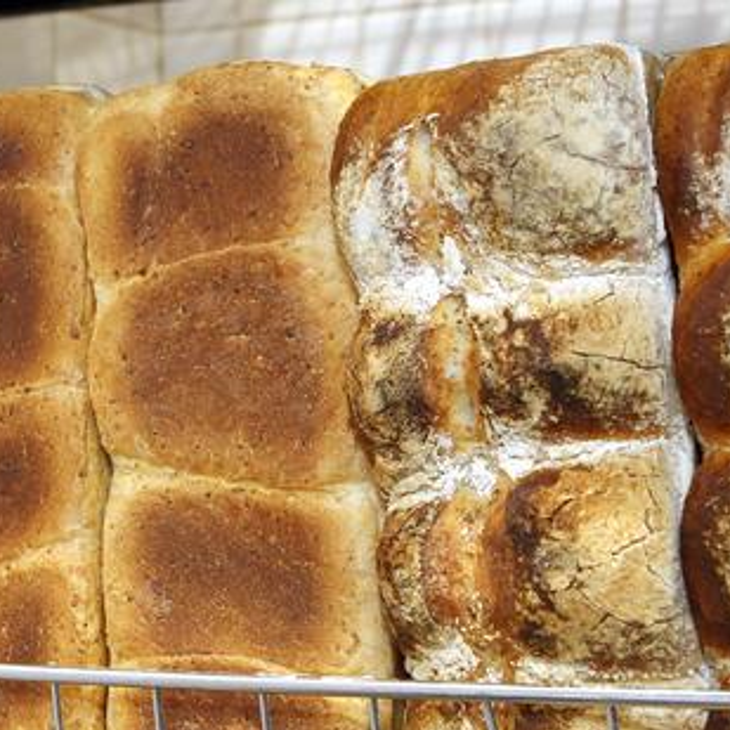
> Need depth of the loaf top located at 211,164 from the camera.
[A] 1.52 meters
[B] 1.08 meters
A
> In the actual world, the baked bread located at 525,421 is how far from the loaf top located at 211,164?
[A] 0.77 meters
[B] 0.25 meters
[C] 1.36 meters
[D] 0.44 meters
B
